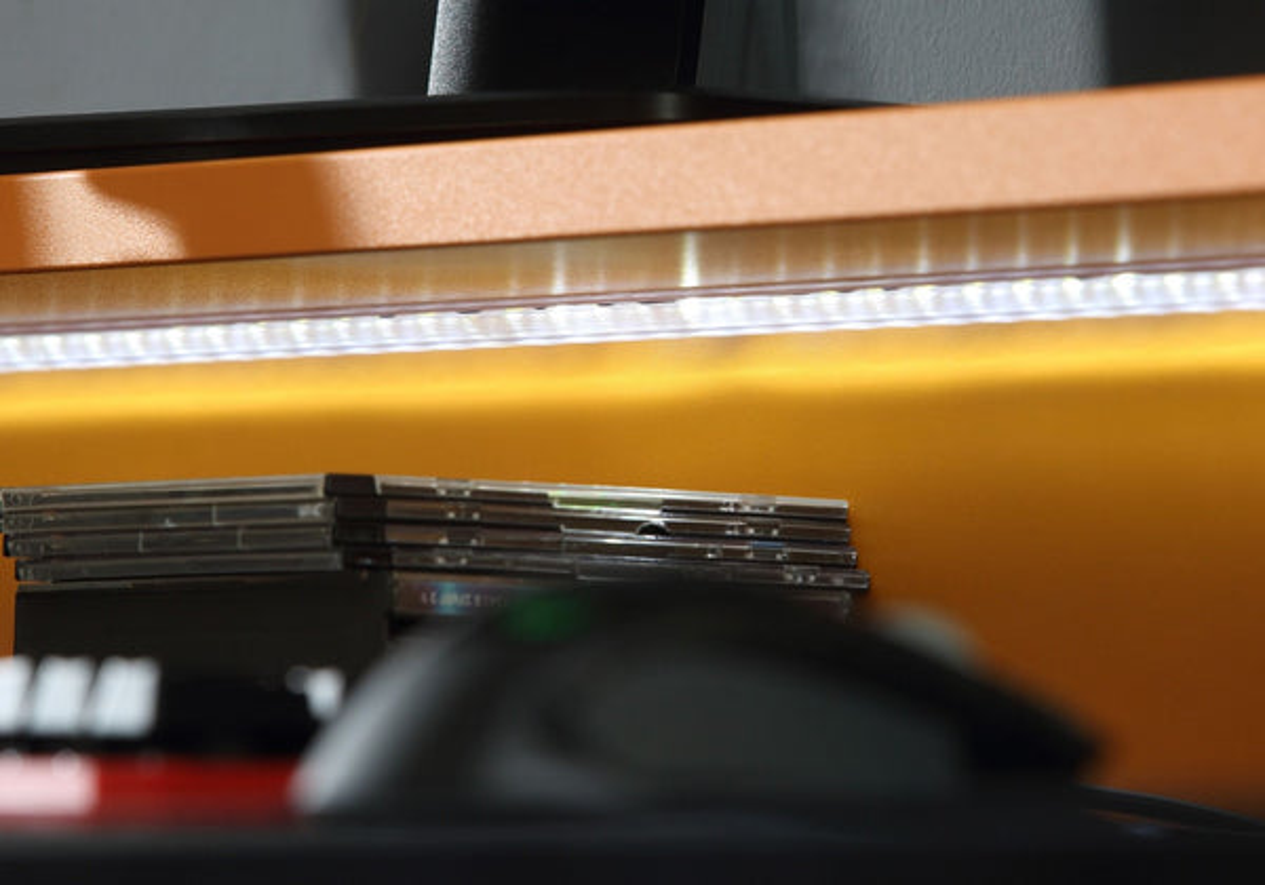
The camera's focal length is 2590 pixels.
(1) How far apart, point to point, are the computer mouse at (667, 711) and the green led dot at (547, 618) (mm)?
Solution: 27
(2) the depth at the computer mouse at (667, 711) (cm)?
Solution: 38.0
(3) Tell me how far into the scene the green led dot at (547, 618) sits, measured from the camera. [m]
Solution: 0.396
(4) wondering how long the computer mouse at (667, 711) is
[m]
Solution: 0.112
